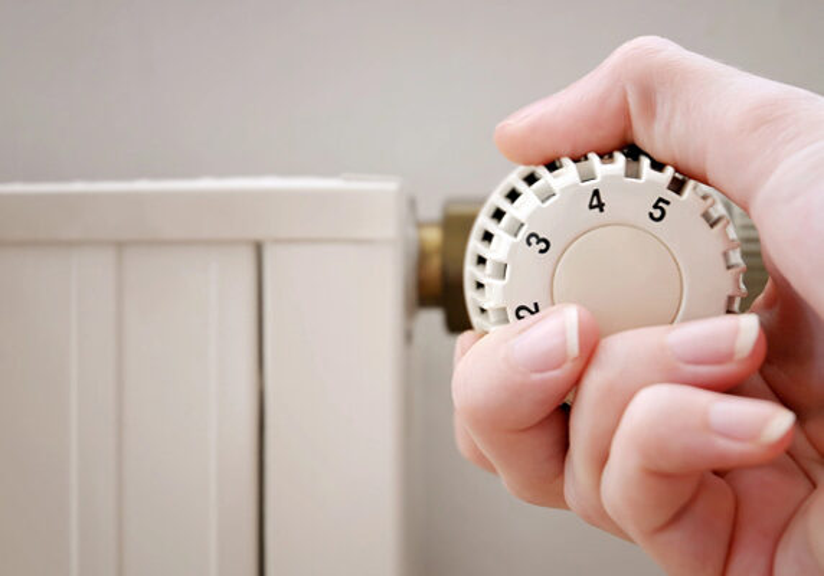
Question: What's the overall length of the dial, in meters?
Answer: 0.050 m.

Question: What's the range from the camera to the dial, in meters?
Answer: 0.208 m.

